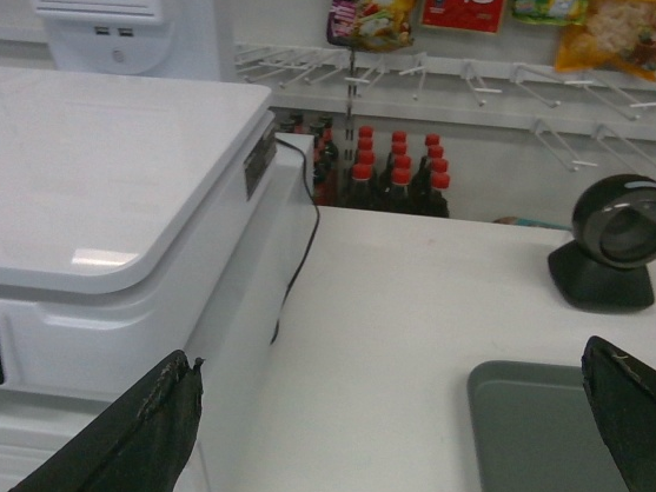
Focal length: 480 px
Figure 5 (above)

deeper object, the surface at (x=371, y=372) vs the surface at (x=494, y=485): The surface at (x=371, y=372).
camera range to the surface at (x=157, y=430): 3.2 inches.
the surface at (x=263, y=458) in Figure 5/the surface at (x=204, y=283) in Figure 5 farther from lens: The surface at (x=263, y=458) in Figure 5.
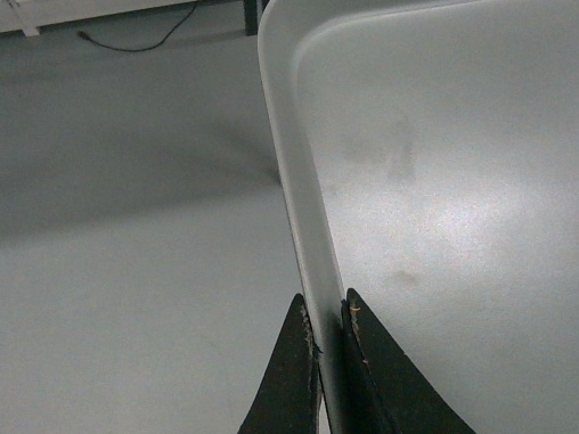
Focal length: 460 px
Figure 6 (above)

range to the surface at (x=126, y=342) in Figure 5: 8.3 inches.
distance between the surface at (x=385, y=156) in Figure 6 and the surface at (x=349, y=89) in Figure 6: 0.9 inches.
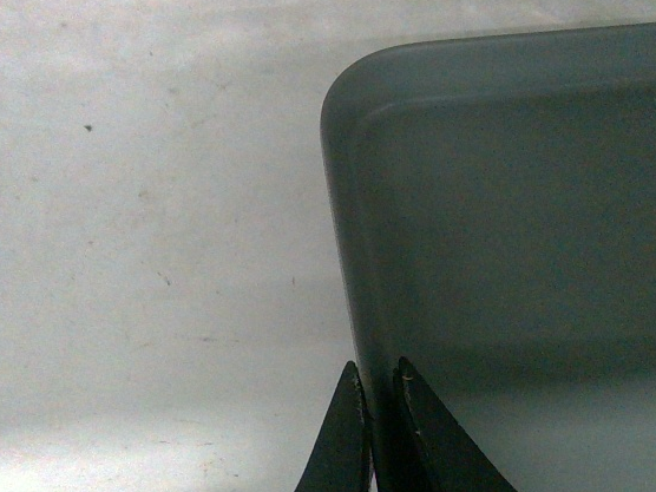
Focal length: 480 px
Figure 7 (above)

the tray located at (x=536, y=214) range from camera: 5.1 inches.
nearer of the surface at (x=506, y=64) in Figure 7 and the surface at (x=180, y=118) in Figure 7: The surface at (x=506, y=64) in Figure 7.
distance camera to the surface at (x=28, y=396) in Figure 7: 4.7 inches.
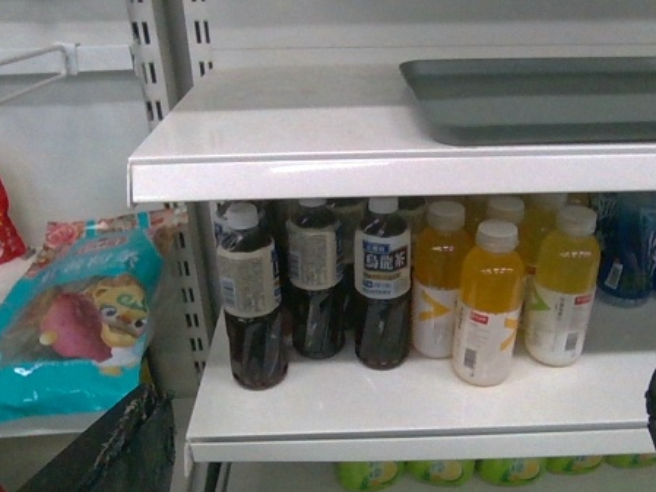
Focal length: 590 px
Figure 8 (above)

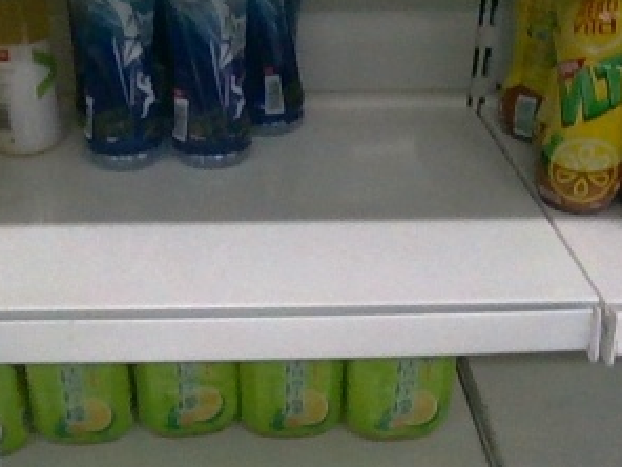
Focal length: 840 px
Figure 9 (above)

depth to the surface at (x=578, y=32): 24.1 inches.
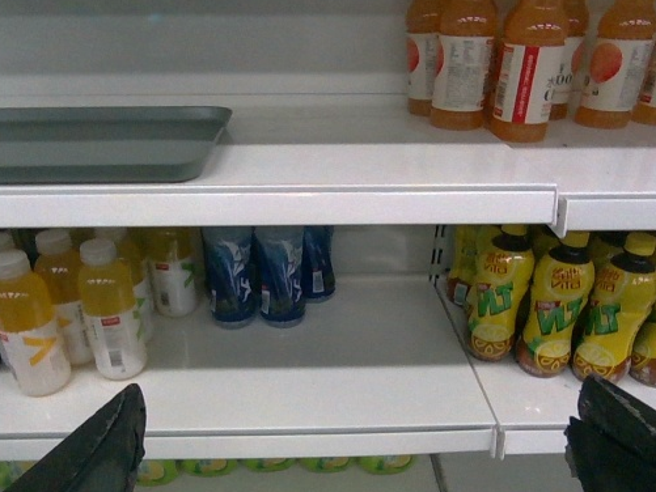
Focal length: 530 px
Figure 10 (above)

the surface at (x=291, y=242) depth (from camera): 29.5 inches.
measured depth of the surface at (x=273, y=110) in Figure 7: 7.2 inches.
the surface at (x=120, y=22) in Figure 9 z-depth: 26.0 inches.
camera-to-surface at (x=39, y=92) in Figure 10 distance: 30.0 inches.
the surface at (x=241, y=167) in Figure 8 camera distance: 18.5 inches.
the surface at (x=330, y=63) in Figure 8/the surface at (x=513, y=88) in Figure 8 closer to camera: The surface at (x=513, y=88) in Figure 8.
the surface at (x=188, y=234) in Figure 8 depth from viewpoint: 35.7 inches.
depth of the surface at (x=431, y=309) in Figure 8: 26.6 inches.
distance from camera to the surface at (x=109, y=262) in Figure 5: 7.9 inches.
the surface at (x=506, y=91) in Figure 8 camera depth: 24.0 inches.
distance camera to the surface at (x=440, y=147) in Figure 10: 23.8 inches.
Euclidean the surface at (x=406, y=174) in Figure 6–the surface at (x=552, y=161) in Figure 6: 1.6 inches.
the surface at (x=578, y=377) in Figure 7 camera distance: 4.2 inches.
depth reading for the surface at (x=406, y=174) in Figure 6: 4.6 inches.
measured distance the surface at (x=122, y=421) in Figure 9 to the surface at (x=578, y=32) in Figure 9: 20.8 inches.
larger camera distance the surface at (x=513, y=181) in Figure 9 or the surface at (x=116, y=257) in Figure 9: The surface at (x=513, y=181) in Figure 9.
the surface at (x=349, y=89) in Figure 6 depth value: 4.9 inches.
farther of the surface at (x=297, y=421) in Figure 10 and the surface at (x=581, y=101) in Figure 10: The surface at (x=581, y=101) in Figure 10.
